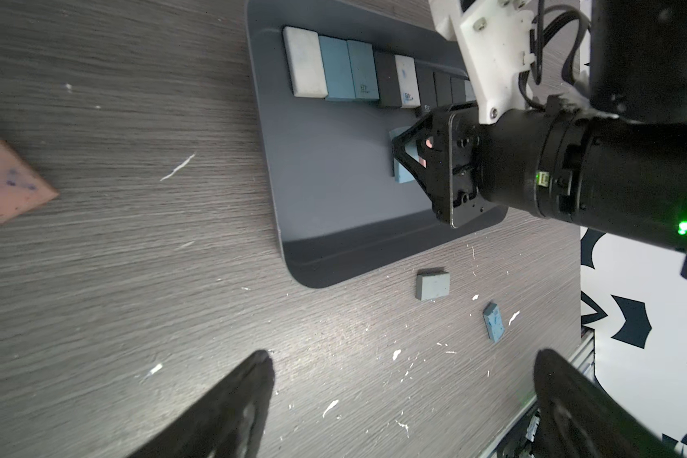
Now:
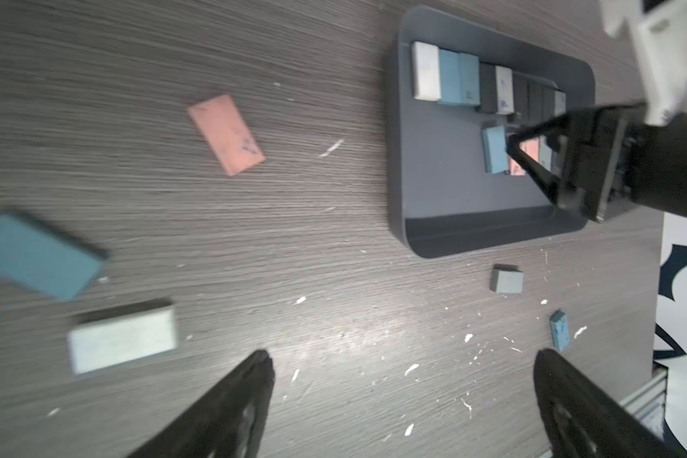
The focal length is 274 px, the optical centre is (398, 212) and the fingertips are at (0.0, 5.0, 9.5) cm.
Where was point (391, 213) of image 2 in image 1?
[276, 237]
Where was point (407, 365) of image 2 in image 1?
[324, 405]
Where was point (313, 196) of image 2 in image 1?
[157, 232]
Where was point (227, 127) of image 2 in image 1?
out of view
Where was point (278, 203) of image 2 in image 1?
[96, 251]
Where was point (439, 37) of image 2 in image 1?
[315, 21]
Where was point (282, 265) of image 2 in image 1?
[117, 330]
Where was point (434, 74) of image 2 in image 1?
[316, 65]
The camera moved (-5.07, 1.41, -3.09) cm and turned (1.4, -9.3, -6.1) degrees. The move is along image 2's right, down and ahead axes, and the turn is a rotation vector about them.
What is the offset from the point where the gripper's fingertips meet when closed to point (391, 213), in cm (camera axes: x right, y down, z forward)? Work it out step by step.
Same point in image 1: (276, 237)
Lens distortion: small
Corrected for the turn = (276, 237) rotated by (-1.4, 9.3, 6.1) degrees = (324, 232)
Parallax in x = 324 - 391 = -67 px
Pixels from centre = 324 - 398 = -74 px
Depth = (focal length * move right - pixels from centre * move ahead) / parallax = (274 * (-5.07) - (-74) * (-3.09)) / (-67) = (-1389.18 - 228.66) / (-67) = -1617.84 / (-67) = 24.1 cm
Right of the camera = (x - centre x) * depth / focal length = (391 - 398) * 24.1 / 274 = -0.6 cm
Down from the camera = (y - centre y) * depth / focal length = (213 - 212) * 24.1 / 274 = 0.1 cm
From the fingertips = (right, down, depth) - fingertips = (-0.6, 0.1, 24.1) - (0.0, 5.0, 9.5) = (-0.6, -4.9, 14.6) cm
Between the fingers? no
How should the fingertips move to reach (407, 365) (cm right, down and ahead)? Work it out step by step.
Same point in image 1: (324, 405)
Lens distortion: small
Corrected for the turn = (324, 405) rotated by (-1.4, 9.3, 6.1) degrees = (349, 401)
Parallax in x = 349 - 407 = -58 px
Pixels from centre = 349 - 398 = -49 px
Depth = (focal length * move right - pixels from centre * move ahead) / parallax = (274 * (-5.07) - (-49) * (-3.09)) / (-58) = (-1389.18 - 151.41) / (-58) = -1540.59 / (-58) = 26.6 cm
Right of the camera: about 0.9 cm
Down from the camera: about 13.9 cm
From the fingertips = (right, down, depth) - fingertips = (0.9, 13.9, 26.6) - (0.0, 5.0, 9.5) = (0.9, 8.9, 17.1) cm
Between the fingers? no
